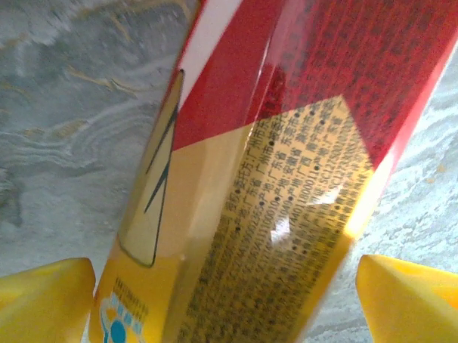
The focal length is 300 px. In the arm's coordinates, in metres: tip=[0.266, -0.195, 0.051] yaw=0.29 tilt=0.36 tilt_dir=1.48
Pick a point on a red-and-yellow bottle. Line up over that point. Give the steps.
Red-and-yellow bottle: pixel (276, 170)
Going straight down, the gripper lands at: (224, 273)
Error right in the image ≈ 0.009 m
Error up in the image ≈ 0.036 m
Image right, in the arm's axes = (cos(yaw), sin(yaw)) = (cos(0.29), sin(0.29)) = (0.958, 0.286)
Image up, in the arm's axes = (-sin(yaw), cos(yaw)) = (-0.286, 0.958)
Move = error right * image right + error up * image up = 0.009 * (0.958, 0.286) + 0.036 * (-0.286, 0.958) = (-0.002, 0.037) m
New position = tip + move = (0.266, -0.195) + (-0.002, 0.037) = (0.264, -0.158) m
Distance to move = sqrt((-0.002)^2 + 0.037^2) = 0.037 m
Already lined up (within 0.02 m)? 0.037 >= 0.02, so no
